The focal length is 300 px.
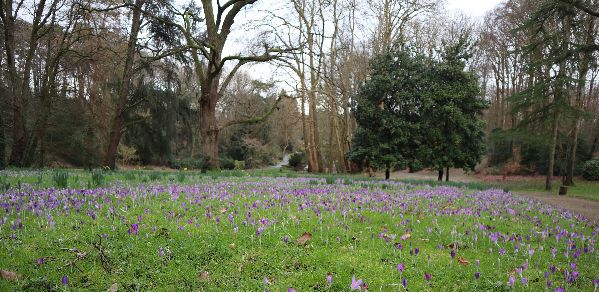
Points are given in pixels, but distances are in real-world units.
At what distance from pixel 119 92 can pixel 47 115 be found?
410 centimetres

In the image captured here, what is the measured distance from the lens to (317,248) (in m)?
2.82

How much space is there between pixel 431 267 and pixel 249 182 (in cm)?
647

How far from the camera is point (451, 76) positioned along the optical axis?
1961 cm

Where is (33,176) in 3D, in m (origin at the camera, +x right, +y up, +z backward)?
(-6.54, -0.75, -7.43)

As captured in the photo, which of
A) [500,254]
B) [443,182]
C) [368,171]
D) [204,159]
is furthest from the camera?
[368,171]

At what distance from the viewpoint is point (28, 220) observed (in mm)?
3207

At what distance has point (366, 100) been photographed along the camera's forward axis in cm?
2048

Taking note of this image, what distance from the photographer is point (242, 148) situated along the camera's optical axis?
37781 millimetres

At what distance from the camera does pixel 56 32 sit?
56.3ft

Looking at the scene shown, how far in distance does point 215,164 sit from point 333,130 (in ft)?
46.5

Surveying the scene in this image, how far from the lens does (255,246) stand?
2.84 meters

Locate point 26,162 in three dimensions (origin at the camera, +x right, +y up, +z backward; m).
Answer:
(-13.18, -0.78, -14.61)

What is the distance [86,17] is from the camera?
14.4 m

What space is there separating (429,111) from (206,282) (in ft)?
65.3

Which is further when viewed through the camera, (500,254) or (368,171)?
(368,171)

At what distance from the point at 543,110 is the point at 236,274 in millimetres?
20191

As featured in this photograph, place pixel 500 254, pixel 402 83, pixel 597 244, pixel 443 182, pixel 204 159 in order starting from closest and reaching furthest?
1. pixel 500 254
2. pixel 597 244
3. pixel 443 182
4. pixel 204 159
5. pixel 402 83

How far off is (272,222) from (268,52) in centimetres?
1291

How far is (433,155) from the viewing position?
761 inches

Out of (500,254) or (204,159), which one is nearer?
(500,254)

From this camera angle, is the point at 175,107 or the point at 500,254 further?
the point at 175,107

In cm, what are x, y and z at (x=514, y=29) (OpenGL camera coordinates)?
(1084, 586, -1530)
